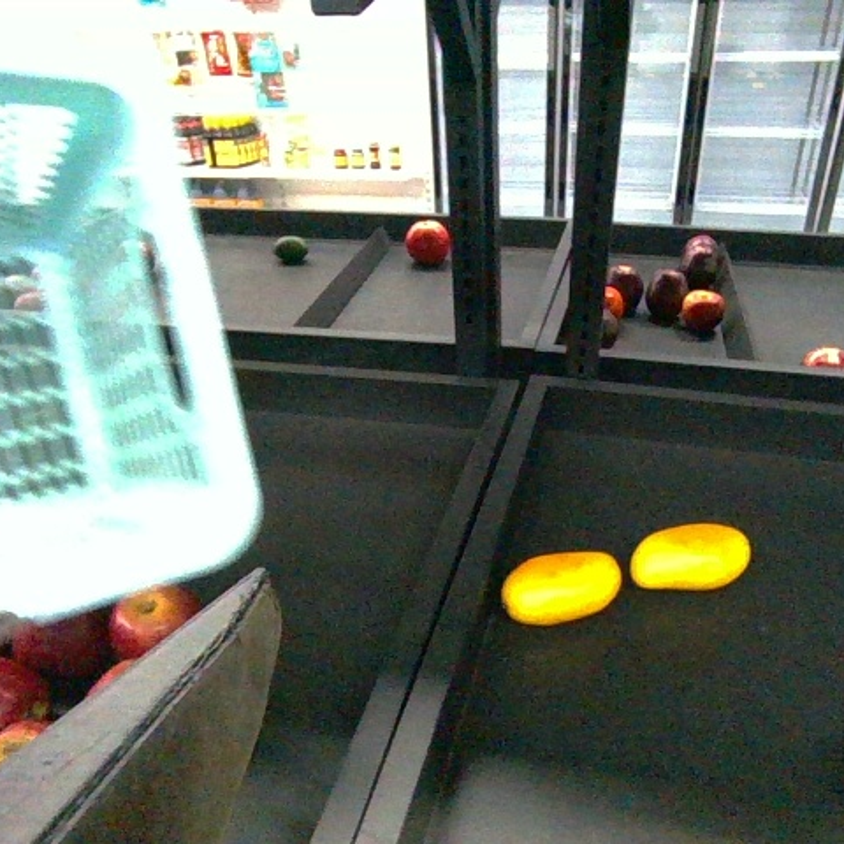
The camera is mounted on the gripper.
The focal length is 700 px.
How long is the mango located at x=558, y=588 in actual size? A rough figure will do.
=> 12 centimetres.
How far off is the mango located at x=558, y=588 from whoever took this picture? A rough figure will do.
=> 64 centimetres.
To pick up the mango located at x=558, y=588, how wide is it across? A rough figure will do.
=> 7 centimetres.
